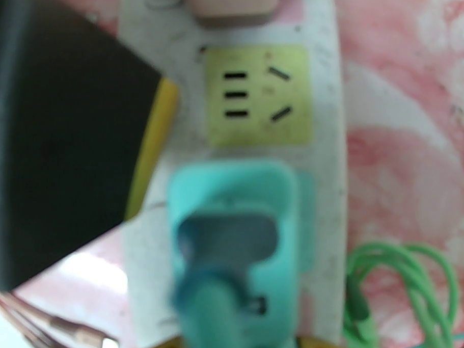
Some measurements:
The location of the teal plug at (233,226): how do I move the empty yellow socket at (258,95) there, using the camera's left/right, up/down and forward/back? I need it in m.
left by 0.006 m, down by 0.037 m, back by 0.044 m
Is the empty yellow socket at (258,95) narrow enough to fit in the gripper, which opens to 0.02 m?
nope
